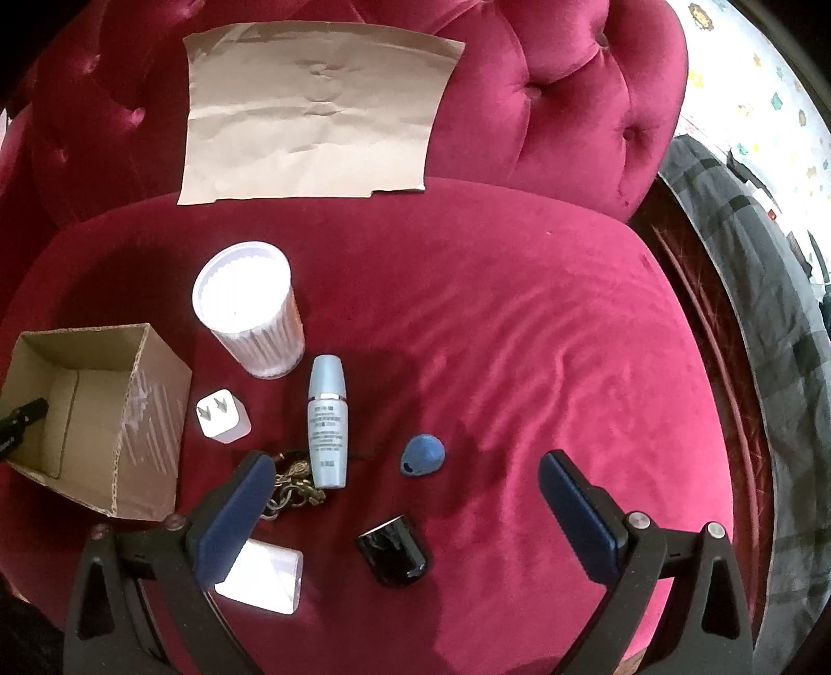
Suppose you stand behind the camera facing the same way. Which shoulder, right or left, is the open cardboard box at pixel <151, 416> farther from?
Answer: Right.
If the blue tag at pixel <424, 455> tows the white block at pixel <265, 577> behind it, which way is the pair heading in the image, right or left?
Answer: Right.
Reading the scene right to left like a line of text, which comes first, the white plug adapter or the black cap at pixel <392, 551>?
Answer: The black cap.
